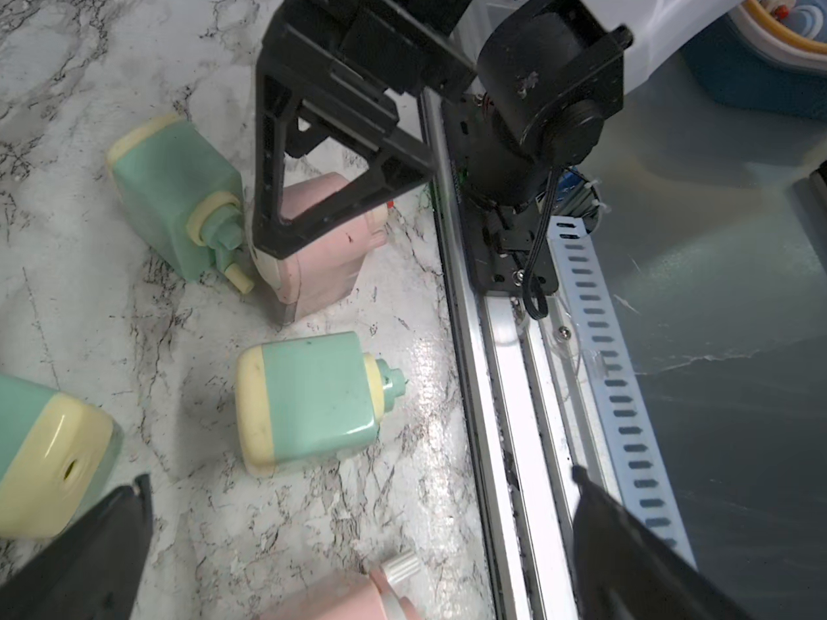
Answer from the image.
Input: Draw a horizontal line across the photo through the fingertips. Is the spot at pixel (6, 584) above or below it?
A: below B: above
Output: A
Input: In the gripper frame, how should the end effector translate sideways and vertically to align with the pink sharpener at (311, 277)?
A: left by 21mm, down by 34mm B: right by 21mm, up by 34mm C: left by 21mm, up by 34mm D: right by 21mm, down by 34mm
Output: A
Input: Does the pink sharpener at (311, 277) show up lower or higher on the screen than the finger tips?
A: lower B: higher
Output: B
